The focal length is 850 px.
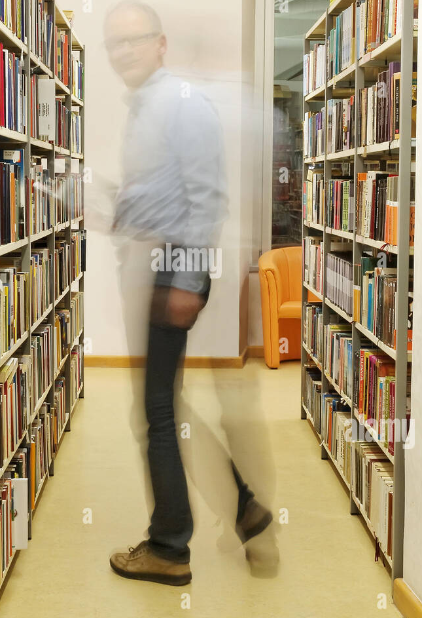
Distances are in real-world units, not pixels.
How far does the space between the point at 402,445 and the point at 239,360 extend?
12.9ft

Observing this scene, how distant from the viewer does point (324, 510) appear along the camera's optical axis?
3783mm

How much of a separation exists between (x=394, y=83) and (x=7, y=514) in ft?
6.87

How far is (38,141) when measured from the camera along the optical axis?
3.71 meters

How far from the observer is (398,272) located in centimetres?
295

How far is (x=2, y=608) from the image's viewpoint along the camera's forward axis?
9.08 feet

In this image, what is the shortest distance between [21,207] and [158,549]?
1.38 meters

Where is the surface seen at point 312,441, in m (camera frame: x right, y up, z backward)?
(0.57, -0.74, -4.83)

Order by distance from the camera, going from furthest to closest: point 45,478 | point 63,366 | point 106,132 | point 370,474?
point 106,132 → point 63,366 → point 45,478 → point 370,474

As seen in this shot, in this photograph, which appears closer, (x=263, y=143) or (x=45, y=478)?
(x=45, y=478)

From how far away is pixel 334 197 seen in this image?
14.4 feet

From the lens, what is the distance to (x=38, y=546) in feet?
10.8

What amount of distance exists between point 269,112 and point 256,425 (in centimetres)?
310

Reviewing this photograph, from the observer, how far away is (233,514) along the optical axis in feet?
11.8

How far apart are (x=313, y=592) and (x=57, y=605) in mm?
872

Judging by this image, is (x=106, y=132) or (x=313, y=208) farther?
(x=106, y=132)

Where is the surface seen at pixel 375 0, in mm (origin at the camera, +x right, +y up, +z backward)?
(669, 1252, -3449)

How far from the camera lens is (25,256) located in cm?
340

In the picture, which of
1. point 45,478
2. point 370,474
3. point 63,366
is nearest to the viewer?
point 370,474

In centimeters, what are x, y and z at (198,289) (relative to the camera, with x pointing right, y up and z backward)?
(-4, 7, -285)

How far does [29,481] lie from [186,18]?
14.4 feet

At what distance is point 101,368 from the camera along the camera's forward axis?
6618mm

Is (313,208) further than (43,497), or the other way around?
(313,208)
